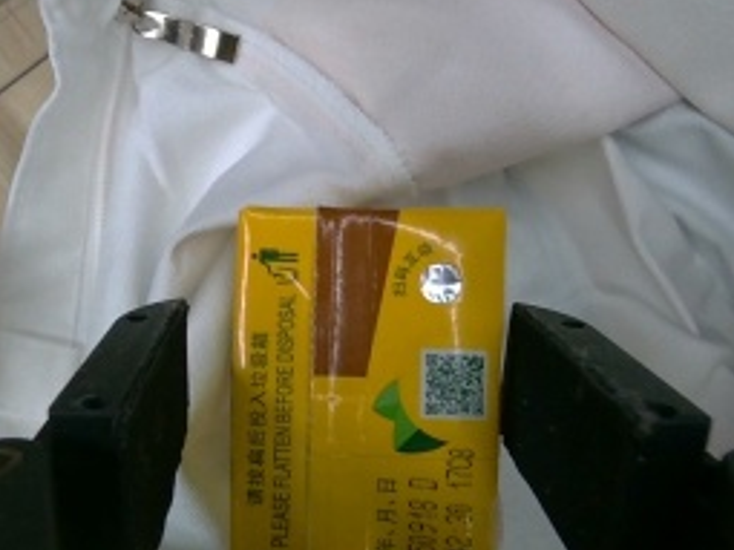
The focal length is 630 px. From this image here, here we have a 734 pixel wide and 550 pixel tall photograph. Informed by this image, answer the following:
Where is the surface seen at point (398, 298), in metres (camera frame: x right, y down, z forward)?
(0.005, 0.004, 0.097)

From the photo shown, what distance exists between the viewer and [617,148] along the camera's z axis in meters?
0.18

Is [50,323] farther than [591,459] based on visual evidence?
Yes

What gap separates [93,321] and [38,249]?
0.03 m

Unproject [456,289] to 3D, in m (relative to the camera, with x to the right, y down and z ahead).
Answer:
(0.011, 0.002, 0.083)

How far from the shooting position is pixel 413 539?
0.08 meters

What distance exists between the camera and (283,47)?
176 millimetres

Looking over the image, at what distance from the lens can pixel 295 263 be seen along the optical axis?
82 mm

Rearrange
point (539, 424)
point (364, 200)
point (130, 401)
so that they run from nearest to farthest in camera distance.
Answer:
point (130, 401), point (539, 424), point (364, 200)

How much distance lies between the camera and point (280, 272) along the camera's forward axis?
0.08 m

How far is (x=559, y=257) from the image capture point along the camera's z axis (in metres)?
0.20

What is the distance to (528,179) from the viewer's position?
0.20 meters

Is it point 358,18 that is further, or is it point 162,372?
point 358,18

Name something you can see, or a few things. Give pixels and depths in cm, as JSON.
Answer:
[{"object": "white bag", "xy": [597, 84], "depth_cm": 17.1}, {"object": "yellow carton", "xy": [369, 421], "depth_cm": 9.6}]

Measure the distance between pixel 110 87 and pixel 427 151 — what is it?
0.301ft

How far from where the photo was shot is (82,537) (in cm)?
6.7
